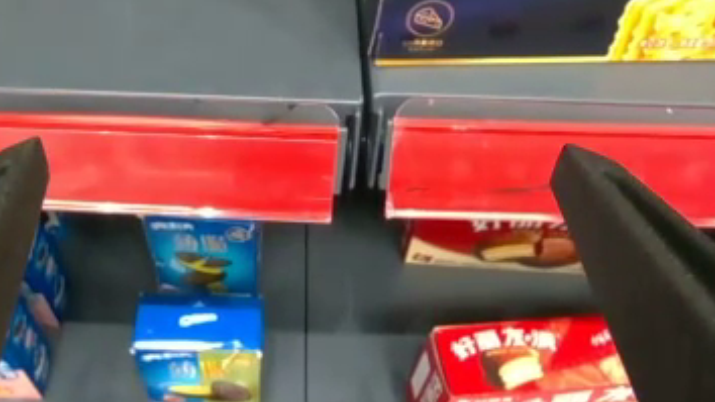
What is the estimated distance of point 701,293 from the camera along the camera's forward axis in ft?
0.31

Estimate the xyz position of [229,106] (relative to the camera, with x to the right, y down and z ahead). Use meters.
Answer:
(-0.047, -0.035, 0.238)

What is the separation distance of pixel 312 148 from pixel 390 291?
0.43 meters

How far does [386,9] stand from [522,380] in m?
0.36

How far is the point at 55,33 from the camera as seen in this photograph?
0.25 meters

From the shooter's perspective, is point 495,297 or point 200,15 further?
point 495,297

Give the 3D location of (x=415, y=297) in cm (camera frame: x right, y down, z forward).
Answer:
(5.2, 9.2, 65.6)

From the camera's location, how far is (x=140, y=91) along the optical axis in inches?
9.20

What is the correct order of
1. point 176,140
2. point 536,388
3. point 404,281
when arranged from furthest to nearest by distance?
1. point 404,281
2. point 536,388
3. point 176,140

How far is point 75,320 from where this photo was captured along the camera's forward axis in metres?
0.58

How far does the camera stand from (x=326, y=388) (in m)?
0.60

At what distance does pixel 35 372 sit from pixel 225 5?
1.251 ft

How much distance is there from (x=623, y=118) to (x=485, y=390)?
0.30m

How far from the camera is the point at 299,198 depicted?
25.4 centimetres

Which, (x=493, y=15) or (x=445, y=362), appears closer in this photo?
(x=493, y=15)

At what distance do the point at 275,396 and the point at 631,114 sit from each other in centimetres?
42.4

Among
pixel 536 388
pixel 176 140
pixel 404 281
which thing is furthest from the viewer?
pixel 404 281

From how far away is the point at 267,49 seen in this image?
254mm

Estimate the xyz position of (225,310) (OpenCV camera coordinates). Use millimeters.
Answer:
(-96, 78, 472)

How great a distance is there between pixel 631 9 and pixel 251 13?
0.14 metres

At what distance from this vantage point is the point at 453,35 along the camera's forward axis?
0.25 metres

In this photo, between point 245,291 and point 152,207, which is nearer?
point 152,207

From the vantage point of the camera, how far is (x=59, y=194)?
0.796 ft
